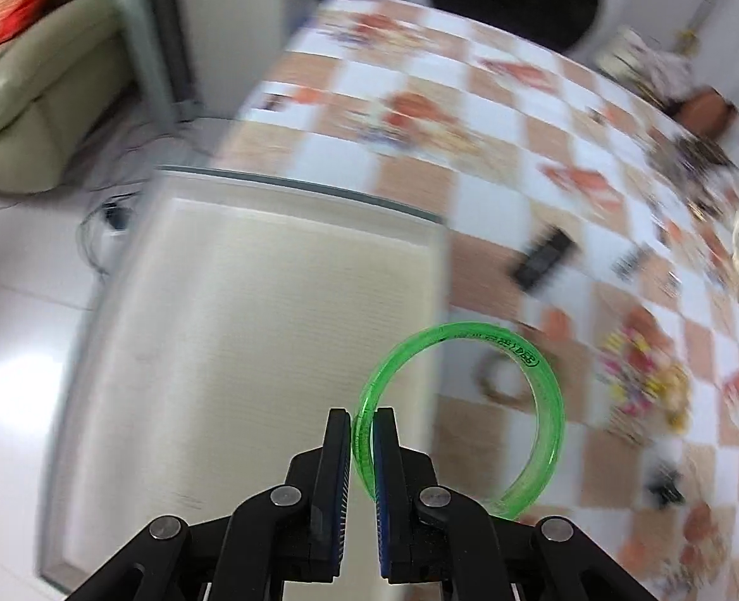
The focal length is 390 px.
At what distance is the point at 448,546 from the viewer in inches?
2.51

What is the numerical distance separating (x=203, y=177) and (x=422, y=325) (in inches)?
7.33

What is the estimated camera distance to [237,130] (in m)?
0.309

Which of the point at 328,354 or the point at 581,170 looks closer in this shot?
the point at 328,354

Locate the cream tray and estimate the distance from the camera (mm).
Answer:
(244, 299), 246 mm

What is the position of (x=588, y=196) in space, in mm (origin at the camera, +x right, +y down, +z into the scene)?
(223, -108, 343)

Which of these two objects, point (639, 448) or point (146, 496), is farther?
point (639, 448)

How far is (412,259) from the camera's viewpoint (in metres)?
0.279

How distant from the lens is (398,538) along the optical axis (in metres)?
0.068

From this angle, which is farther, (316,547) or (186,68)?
(186,68)

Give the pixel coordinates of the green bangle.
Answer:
(538, 387)

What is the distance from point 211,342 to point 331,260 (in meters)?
0.098

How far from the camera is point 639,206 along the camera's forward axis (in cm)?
35.5

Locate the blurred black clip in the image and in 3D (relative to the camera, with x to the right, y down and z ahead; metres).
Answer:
(541, 258), at (0.140, -0.036, 0.295)

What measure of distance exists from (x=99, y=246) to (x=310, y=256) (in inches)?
34.60

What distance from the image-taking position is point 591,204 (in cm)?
33.8

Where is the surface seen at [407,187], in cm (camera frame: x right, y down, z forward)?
(3.1, -9.2, 30.8)

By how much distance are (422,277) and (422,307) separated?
2.3 cm

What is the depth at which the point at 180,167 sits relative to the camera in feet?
0.801

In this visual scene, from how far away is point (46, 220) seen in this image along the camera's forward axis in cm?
83.7
